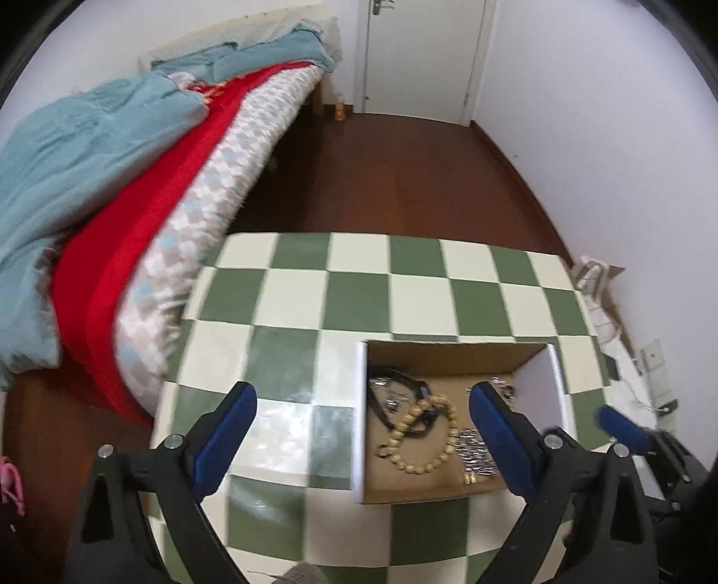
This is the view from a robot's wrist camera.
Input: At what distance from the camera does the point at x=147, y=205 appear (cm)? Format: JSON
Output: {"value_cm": 32.7}
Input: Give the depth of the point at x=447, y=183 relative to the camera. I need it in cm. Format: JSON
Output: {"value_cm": 122.6}
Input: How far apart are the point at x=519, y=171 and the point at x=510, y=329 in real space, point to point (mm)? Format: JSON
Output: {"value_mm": 1432}
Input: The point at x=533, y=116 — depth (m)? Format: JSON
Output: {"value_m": 0.982}
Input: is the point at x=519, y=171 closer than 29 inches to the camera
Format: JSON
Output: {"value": false}
